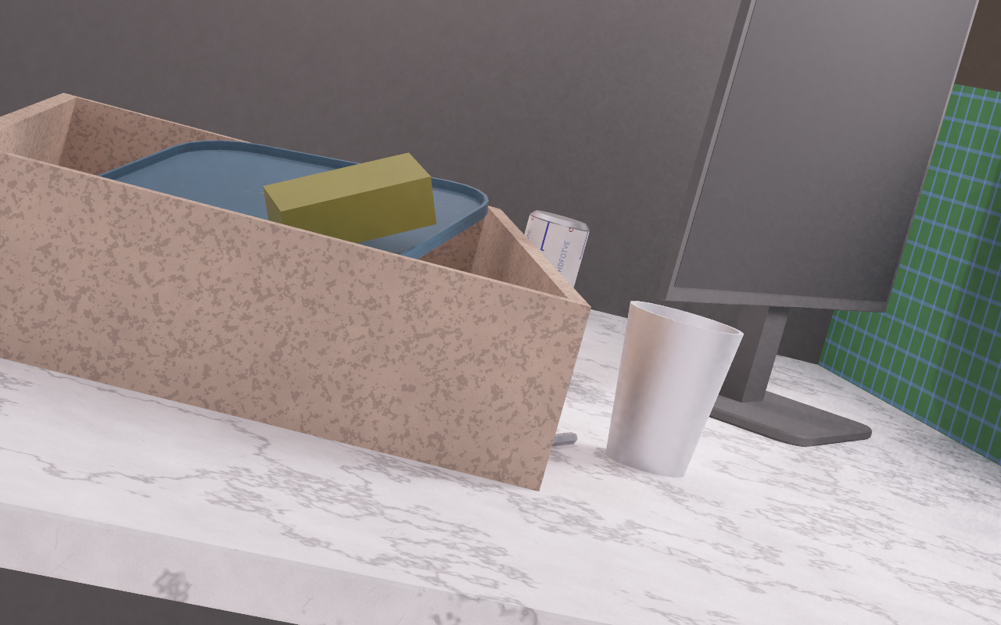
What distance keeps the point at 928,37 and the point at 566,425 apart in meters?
0.662

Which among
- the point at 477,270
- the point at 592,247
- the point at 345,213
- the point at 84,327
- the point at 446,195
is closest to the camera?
the point at 84,327

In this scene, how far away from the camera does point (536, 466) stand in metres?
1.268

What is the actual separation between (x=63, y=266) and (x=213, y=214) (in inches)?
3.72

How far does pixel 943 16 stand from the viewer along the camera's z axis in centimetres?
198.6

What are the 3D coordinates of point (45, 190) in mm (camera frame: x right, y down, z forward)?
(-270, -73, 1215)

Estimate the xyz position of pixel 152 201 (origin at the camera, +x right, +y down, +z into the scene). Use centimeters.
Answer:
(-20.8, -6.7, 122.2)

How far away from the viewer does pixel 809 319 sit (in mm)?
2418

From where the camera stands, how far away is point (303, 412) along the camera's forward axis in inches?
49.19

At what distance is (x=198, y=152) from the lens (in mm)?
1712

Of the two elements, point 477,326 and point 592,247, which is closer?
point 477,326

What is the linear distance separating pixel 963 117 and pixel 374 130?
643 millimetres

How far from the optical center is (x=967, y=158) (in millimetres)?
2189

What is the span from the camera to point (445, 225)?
1.575 m

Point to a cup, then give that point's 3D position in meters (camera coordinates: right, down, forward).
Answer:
(667,386), at (0.116, 0.051, 1.421)

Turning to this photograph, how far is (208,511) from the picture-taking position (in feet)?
3.309

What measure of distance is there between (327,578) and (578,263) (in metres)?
0.808

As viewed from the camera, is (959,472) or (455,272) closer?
(455,272)
